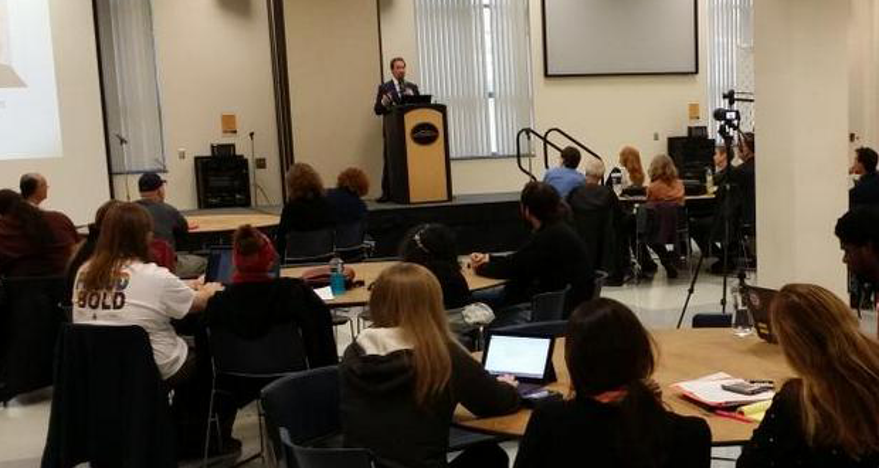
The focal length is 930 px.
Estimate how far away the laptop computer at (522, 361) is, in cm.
293.9
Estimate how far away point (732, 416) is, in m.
2.536
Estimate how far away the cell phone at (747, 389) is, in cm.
270.9
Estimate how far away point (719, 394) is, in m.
2.674
